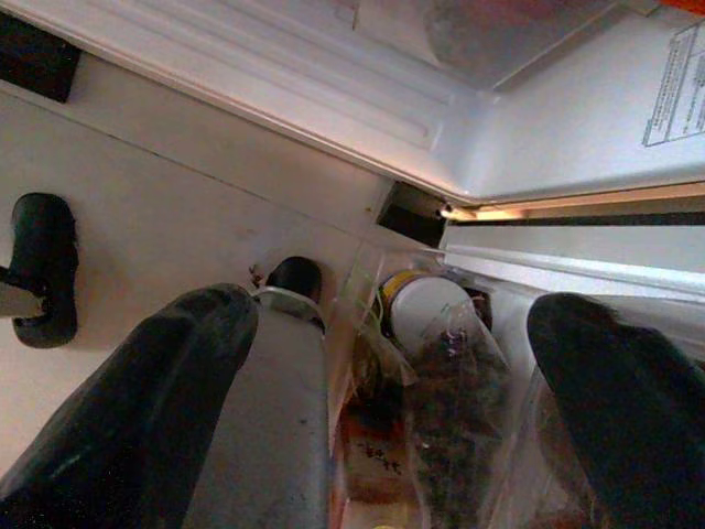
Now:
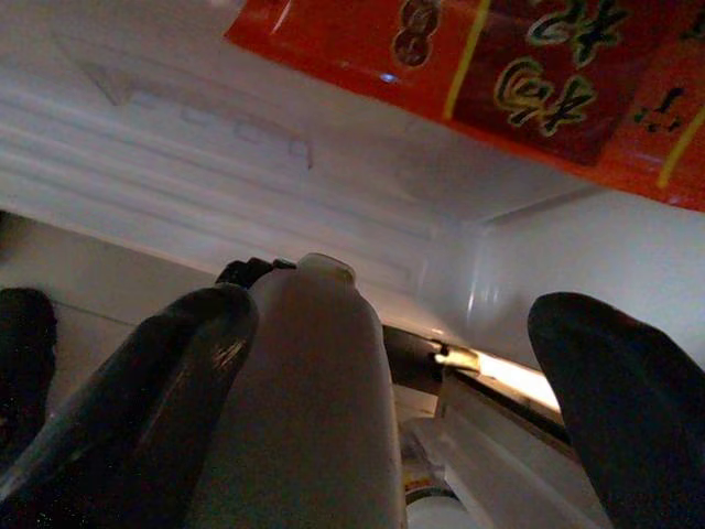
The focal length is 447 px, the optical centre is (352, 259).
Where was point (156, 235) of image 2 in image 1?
[223, 77]
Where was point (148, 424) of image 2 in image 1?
on the gripper
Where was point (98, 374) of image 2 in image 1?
on the gripper
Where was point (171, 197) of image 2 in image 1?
[239, 43]
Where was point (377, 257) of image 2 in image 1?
[401, 113]
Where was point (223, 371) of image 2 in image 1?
on the gripper
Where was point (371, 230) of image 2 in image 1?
[399, 89]
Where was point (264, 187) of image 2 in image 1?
[316, 42]
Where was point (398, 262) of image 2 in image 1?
[418, 120]
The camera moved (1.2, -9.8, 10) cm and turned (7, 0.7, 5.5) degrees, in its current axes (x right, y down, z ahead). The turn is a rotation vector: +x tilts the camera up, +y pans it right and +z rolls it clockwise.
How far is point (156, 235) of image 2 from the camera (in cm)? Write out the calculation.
In image 1: (223, 77)
Lens distortion: small
Corrected for the turn = (223, 77) rotated by (-7, -0.7, -5.5) degrees = (208, 150)
Disparity in y = 150 - 235 = -85 px
Pixels from centre = 150 - 259 = -109 px
Depth = (focal length * move down - pixels from centre * move ahead) / disparity = (447 * (-9.8) - (-109) * 10) / (-85) = (-4380.6 - (-1090)) / (-85) = -3290.6 / (-85) = 38.7 cm
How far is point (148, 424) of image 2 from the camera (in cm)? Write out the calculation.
In image 1: it moves with the camera, so can't triangulate
Depth by eye: about 6.0 cm
